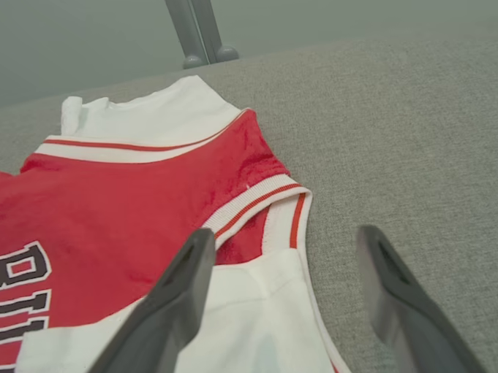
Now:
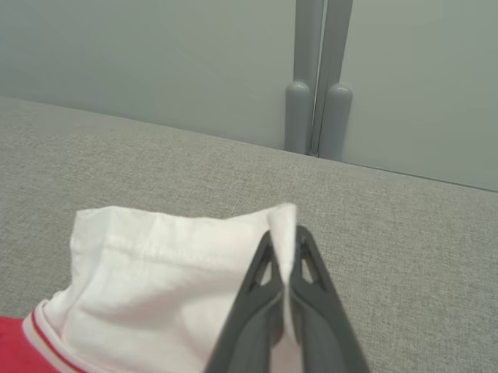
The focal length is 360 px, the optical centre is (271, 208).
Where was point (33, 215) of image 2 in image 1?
[1, 143]
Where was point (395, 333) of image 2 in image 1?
[270, 99]
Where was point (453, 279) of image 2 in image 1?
[303, 69]
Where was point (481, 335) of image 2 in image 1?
[326, 82]
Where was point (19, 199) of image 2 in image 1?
out of view
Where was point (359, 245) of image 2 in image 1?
[238, 76]
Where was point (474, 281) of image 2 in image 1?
[318, 65]
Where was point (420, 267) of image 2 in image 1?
[281, 71]
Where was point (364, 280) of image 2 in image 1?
[245, 87]
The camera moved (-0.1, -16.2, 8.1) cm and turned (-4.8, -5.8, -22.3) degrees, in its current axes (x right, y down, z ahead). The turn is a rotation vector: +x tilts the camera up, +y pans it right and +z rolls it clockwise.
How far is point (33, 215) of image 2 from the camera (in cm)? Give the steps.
Match in image 1: (1, 143)
Lens distortion: small
Without the rotation = (1, 143) rotated by (4.8, 5.8, 22.3) degrees = (94, 29)
Parallax in y = 29 - 215 = -186 px
Pixels from centre = 29 - 208 = -179 px
Depth = (focal length * move down - pixels from centre * move ahead) / parallax = (360 * (-16.2) - (-179) * 8.1) / (-186) = (-5832 - (-1449.9)) / (-186) = -4382.1 / (-186) = 23.6 cm
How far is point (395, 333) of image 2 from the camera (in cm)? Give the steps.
Match in image 1: (270, 99)
Lens distortion: small
Without the rotation = (270, 99) rotated by (4.8, 5.8, 22.3) degrees = (355, 80)
Parallax in y = 80 - 333 = -253 px
Pixels from centre = 80 - 208 = -128 px
Depth = (focal length * move down - pixels from centre * move ahead) / parallax = (360 * (-16.2) - (-128) * 8.1) / (-253) = (-5832 - (-1036.8)) / (-253) = -4795.2 / (-253) = 19.0 cm
